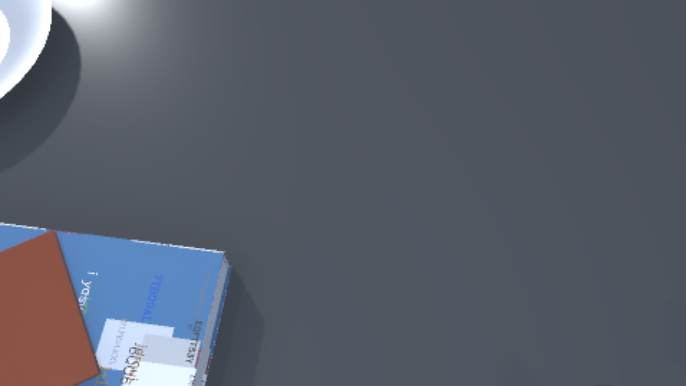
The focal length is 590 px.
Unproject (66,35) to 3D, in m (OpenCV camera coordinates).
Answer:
(-0.181, -0.104, 0.397)

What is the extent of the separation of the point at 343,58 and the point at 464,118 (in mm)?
88

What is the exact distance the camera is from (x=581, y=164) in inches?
13.88

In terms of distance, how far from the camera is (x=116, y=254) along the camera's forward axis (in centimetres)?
30.9

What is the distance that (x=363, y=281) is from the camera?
0.325 meters

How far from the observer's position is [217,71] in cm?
38.4

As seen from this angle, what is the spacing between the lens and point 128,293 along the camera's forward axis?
300 millimetres

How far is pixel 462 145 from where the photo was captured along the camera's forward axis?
14.13 inches

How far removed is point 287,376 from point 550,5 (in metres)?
0.300

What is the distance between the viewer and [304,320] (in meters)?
0.316

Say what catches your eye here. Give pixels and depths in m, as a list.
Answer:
- book (125, 317): 0.295 m

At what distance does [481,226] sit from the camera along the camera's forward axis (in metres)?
0.337

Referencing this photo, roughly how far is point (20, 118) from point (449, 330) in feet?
0.941

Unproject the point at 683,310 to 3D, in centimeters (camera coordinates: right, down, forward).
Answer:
(18.7, 6.4, 31.5)

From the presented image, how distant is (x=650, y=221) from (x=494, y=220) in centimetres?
9.2
